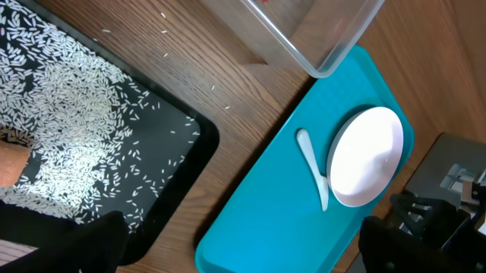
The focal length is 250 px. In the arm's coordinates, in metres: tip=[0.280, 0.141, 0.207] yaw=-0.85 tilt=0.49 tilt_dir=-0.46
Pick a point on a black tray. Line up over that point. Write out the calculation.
Black tray: at (36, 228)
Going straight down, the gripper lands at: (159, 120)
Offset right in the picture ≈ -0.125 m
Offset up in the picture ≈ -0.092 m
Picture right, in the arm's axes = (cos(yaw), sin(yaw)) = (cos(-0.85), sin(-0.85)) = (0.660, -0.751)
Picture up, in the arm's axes = (-sin(yaw), cos(yaw)) = (0.751, 0.660)
Move = offset right × picture right + offset up × picture up = -0.125 × (0.660, -0.751) + (-0.092) × (0.751, 0.660) = (-0.152, 0.033) m
Target = tip + move = (0.280, 0.141) + (-0.152, 0.033) = (0.128, 0.174) m
Distance to move = √((-0.152)² + 0.033²) = 0.156 m
Lined up to begin with (within 0.02 m)? 0.156 ≥ 0.02, so no
